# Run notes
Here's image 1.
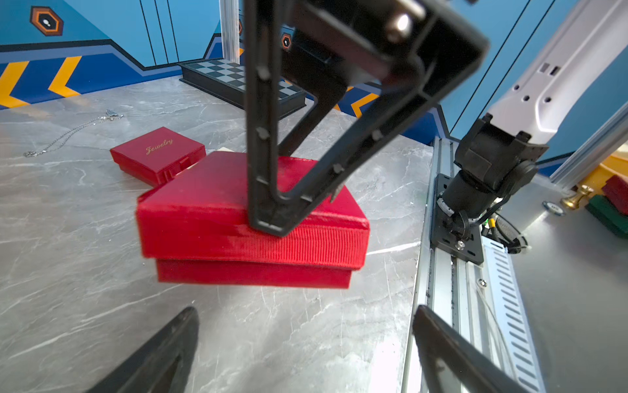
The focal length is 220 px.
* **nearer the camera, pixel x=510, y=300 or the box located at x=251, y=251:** box located at x=251, y=251
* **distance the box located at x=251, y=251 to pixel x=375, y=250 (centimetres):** 25.3
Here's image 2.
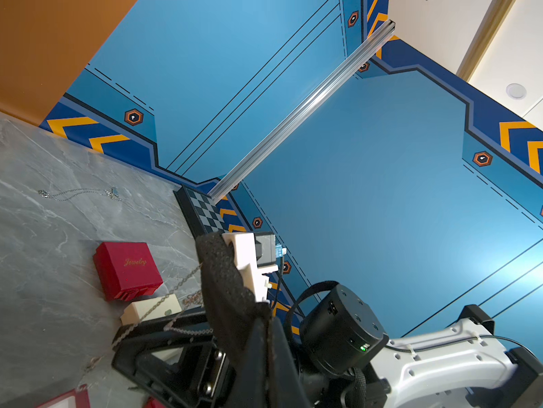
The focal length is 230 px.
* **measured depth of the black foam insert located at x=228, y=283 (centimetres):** 10.4
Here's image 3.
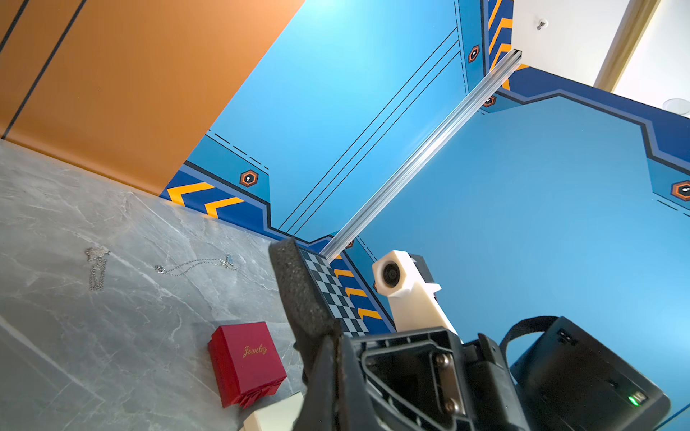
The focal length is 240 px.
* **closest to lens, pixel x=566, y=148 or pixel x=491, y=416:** pixel x=491, y=416
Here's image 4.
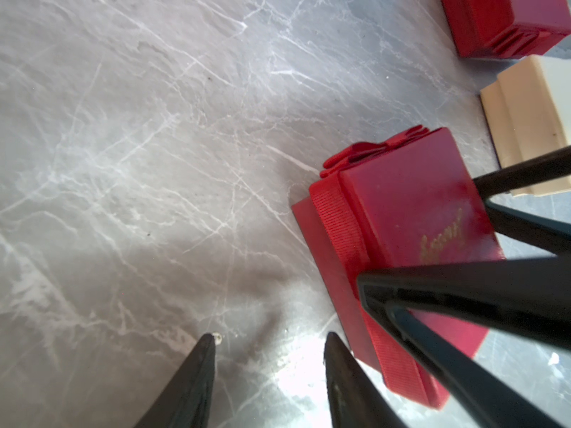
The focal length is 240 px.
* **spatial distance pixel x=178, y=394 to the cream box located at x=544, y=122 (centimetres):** 24.9
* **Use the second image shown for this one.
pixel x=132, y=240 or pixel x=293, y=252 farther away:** pixel x=293, y=252
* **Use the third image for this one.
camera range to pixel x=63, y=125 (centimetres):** 36.7
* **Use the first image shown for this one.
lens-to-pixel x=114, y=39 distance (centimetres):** 51.0
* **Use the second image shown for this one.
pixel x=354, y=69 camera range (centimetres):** 85.0
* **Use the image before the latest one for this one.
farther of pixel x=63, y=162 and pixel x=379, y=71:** pixel x=379, y=71
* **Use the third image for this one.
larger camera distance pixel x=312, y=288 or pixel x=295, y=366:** pixel x=295, y=366
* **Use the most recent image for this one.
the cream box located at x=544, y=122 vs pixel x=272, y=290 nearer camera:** pixel x=272, y=290
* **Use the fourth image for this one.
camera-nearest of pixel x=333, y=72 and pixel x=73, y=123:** pixel x=73, y=123
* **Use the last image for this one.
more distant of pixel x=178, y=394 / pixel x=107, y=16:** pixel x=107, y=16
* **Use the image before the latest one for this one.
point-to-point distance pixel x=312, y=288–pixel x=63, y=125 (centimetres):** 50.6
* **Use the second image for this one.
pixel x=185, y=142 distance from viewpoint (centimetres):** 72.7
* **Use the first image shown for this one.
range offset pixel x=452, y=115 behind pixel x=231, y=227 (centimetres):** 49.4
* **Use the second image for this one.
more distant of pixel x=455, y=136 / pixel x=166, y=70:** pixel x=455, y=136
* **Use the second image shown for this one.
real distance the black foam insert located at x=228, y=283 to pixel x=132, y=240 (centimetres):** 45.1
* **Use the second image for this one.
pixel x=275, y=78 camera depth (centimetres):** 73.9
